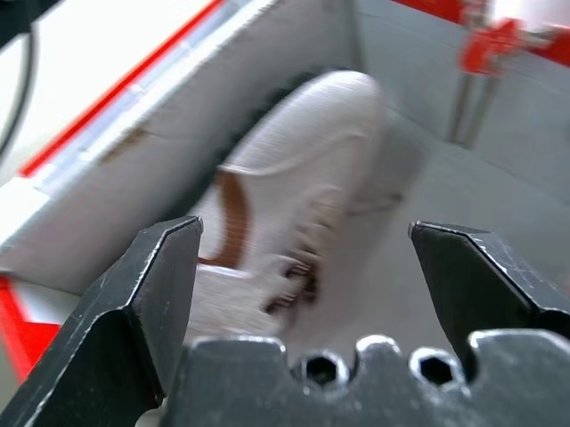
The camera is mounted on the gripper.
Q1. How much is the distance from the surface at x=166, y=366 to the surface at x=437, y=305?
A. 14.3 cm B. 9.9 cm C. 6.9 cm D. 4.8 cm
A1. C

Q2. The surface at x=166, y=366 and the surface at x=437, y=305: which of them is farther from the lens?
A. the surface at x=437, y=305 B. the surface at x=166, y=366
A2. A

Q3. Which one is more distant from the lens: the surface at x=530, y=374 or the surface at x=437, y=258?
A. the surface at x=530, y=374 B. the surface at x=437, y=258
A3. B

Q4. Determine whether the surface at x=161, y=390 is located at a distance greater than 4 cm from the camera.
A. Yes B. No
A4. A

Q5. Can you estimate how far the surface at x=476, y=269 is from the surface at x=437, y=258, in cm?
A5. 1.7 cm

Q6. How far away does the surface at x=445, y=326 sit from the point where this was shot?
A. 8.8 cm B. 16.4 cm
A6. A

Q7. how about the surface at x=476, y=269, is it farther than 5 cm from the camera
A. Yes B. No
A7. A

